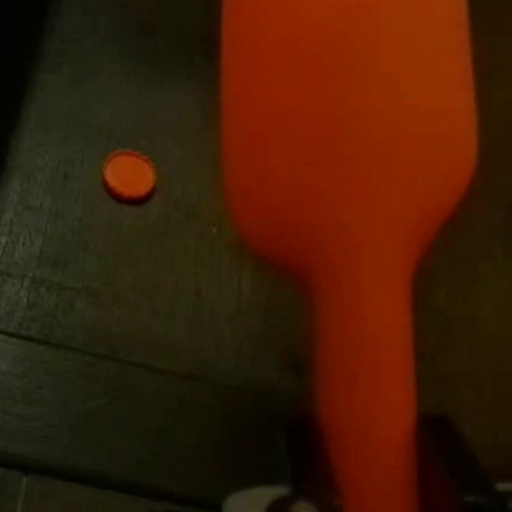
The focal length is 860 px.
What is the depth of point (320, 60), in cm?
18.1
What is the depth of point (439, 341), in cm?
33.7
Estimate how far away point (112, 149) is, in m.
0.514
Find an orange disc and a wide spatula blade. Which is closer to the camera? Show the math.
Orange disc: pixel (128, 177), depth ≈ 50.5 cm
Wide spatula blade: pixel (348, 93), depth ≈ 17.7 cm
Compare the depths: 17.7 < 50.5
Answer: wide spatula blade
